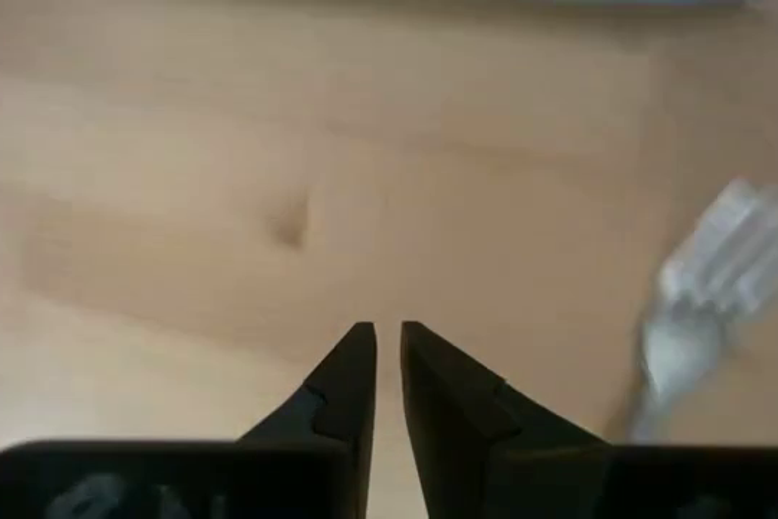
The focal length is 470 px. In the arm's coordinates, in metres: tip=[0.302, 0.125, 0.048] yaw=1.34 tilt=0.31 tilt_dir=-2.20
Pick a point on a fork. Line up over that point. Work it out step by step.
Fork: at (738, 260)
Where the gripper would land: (426, 276)
Offset right in the picture: about 0.093 m
Offset up in the picture: about 0.012 m
Picture right, in the arm's axes = (cos(yaw), sin(yaw)) = (cos(1.34), sin(1.34)) = (0.229, 0.973)
Picture up, in the arm's axes = (-sin(yaw), cos(yaw)) = (-0.973, 0.229)
Move = offset right * picture right + offset up * picture up = 0.093 * (0.229, 0.973) + 0.012 * (-0.973, 0.229) = (0.010, 0.093) m
Goal = tip + move = (0.302, 0.125) + (0.010, 0.093) = (0.312, 0.218) m
Length of the move = sqrt(0.010^2 + 0.093^2) = 0.094 m
Lined up already (within 0.02 m)? 0.094 >= 0.02, so no
